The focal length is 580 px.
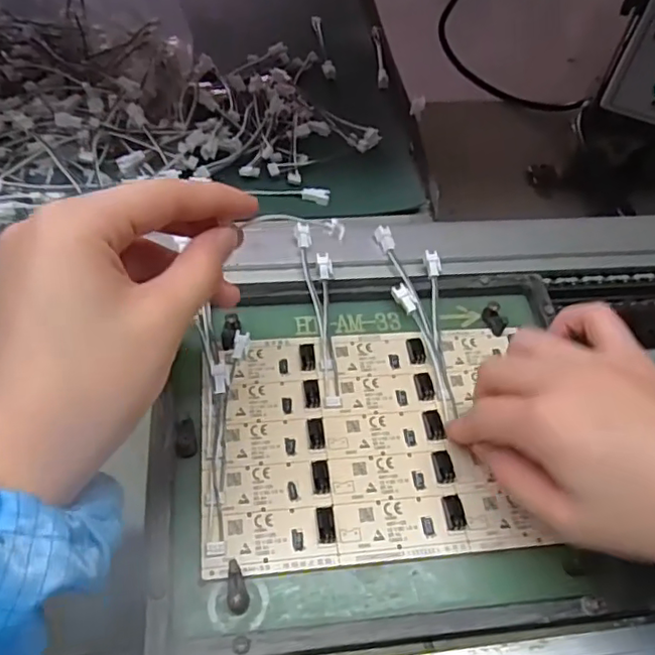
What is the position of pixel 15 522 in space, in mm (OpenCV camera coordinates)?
(-87, 54, 163)

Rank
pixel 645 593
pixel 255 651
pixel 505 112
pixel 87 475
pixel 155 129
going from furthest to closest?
1. pixel 505 112
2. pixel 155 129
3. pixel 645 593
4. pixel 255 651
5. pixel 87 475

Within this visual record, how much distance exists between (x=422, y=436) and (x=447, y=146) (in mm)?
506

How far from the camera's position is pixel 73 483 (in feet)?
0.61

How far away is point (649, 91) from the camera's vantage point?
516mm

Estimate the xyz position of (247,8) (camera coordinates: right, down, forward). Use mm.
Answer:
(-78, -312, 571)

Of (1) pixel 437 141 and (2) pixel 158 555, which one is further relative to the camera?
(1) pixel 437 141

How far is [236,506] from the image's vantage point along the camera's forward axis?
292 millimetres

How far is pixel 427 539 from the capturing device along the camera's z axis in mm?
290

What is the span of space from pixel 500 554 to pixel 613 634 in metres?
0.06

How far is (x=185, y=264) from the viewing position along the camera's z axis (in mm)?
217

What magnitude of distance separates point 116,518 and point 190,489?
0.298ft

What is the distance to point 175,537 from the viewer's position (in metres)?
0.28

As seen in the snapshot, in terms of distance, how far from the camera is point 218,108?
442 mm

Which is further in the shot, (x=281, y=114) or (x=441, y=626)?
(x=281, y=114)

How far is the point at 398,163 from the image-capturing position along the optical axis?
0.44 metres

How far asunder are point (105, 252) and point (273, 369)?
15.8 centimetres

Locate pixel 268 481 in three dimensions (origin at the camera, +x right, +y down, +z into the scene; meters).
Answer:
(-0.030, 0.079, 0.301)

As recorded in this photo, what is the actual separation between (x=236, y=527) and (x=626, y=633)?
0.19 metres

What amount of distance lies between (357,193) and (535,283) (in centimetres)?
13.8

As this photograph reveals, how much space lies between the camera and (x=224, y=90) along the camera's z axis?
46.5cm

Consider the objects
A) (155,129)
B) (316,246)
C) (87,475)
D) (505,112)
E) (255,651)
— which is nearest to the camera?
(87,475)
